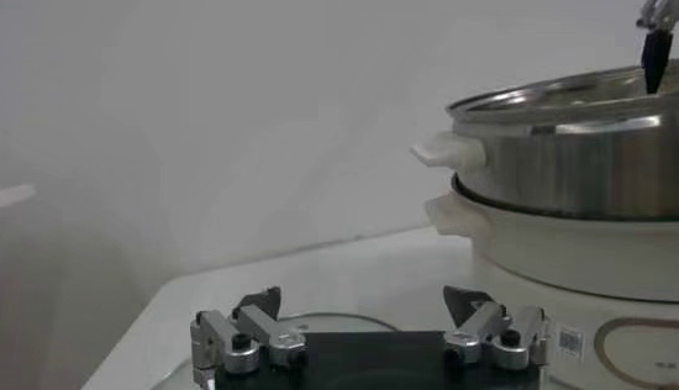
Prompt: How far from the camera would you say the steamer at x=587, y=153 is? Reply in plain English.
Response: The steamer at x=587, y=153 appears at a camera distance of 24.1 centimeters.

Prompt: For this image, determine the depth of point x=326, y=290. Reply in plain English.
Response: The camera sees point x=326, y=290 at a depth of 54.9 centimeters.

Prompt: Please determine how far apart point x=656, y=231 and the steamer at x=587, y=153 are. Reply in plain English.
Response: Between point x=656, y=231 and the steamer at x=587, y=153, the distance is 5.8 centimeters.

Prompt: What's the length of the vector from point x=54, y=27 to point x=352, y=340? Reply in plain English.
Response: The real-world distance between point x=54, y=27 and point x=352, y=340 is approximately 68.3 centimeters.

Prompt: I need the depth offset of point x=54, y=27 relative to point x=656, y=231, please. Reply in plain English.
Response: With point x=656, y=231 set to zero depth, point x=54, y=27 sits at 37.3 centimeters.

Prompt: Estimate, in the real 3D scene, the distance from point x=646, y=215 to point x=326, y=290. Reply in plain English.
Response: Taking depth into account, point x=646, y=215 and point x=326, y=290 are 39.1 centimeters apart.

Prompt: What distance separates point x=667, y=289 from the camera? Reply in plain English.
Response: The depth of point x=667, y=289 is 24.1 centimeters.

